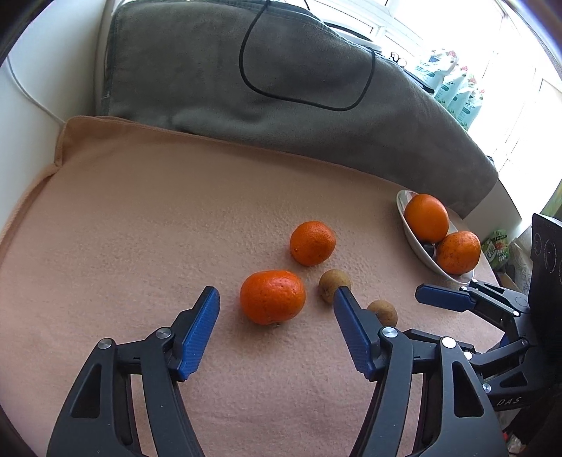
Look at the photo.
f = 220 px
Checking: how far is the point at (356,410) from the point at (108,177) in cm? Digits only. 29.1
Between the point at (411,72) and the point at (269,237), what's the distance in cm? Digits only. 58.2
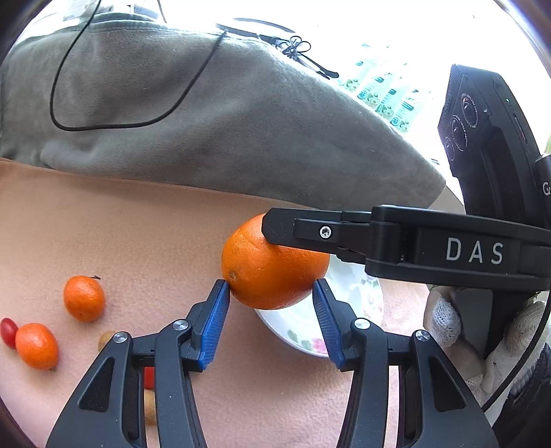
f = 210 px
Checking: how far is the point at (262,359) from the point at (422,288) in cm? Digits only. 36.3
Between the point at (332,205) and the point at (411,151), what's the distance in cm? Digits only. 16.6
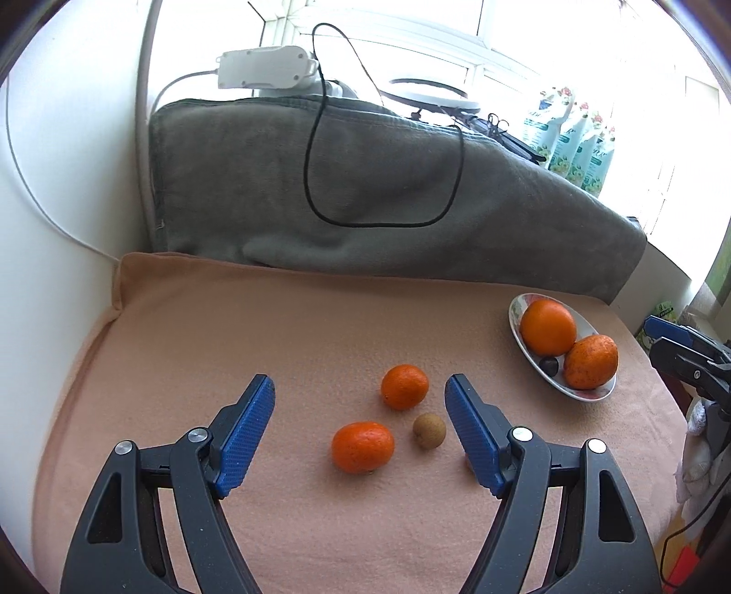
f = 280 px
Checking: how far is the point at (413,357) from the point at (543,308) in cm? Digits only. 15.7
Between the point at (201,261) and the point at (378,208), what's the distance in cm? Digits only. 20.1
